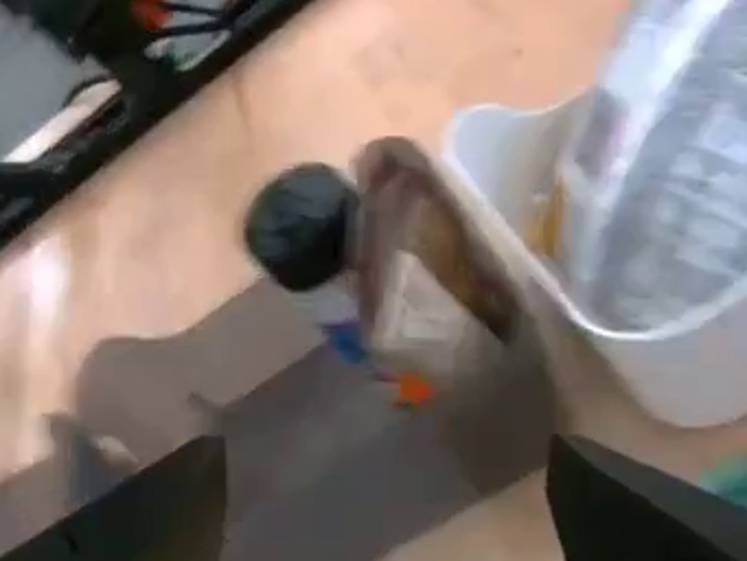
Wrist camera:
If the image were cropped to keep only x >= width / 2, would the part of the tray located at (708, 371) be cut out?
no
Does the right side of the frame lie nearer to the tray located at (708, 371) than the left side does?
yes
